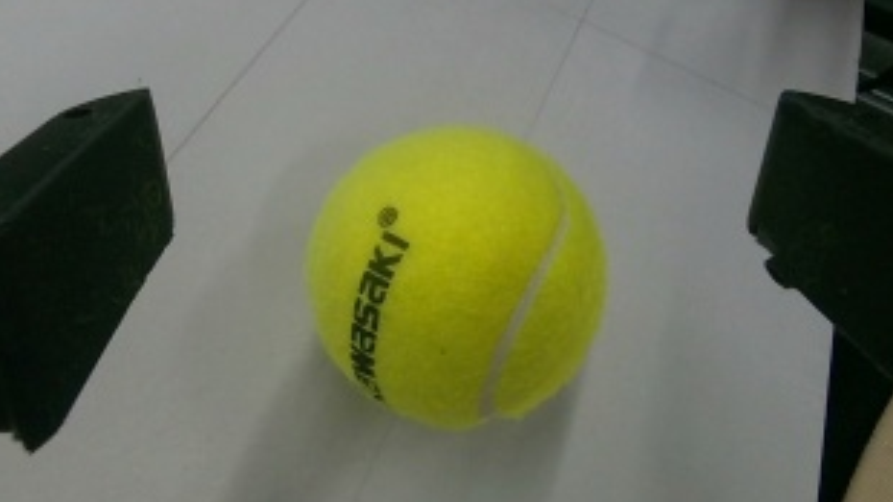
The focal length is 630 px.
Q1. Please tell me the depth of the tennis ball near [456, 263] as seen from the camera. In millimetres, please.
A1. 115

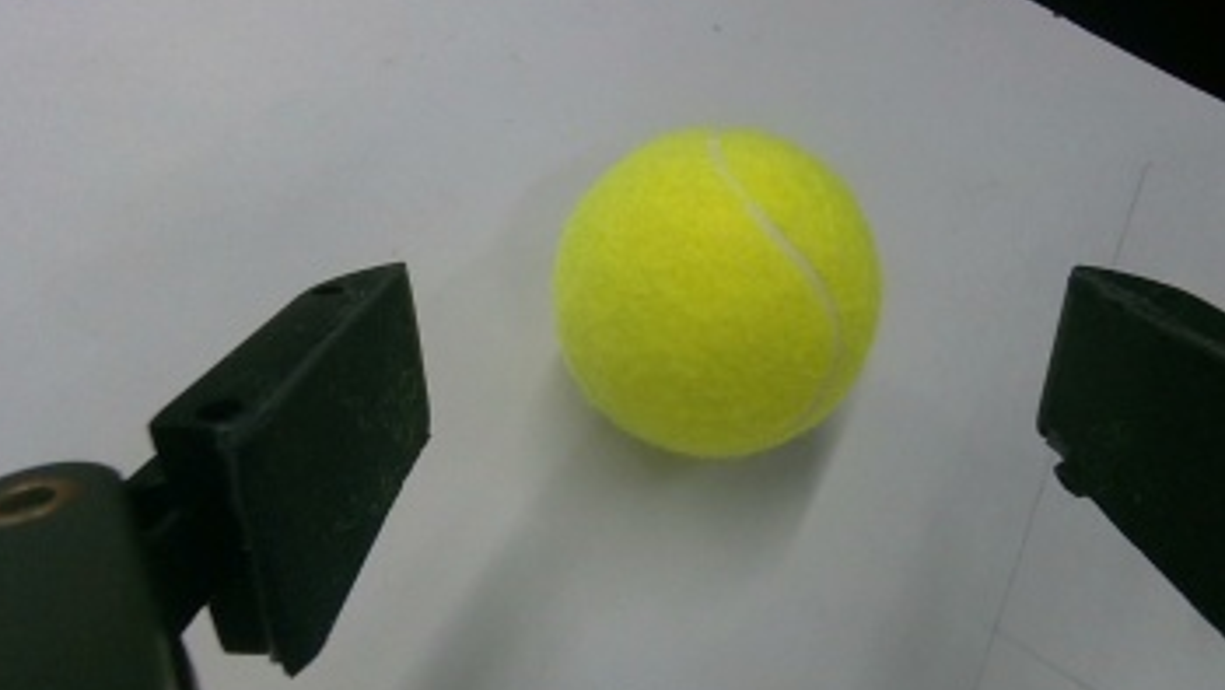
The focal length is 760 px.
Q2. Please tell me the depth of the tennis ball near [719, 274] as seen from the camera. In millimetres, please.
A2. 128

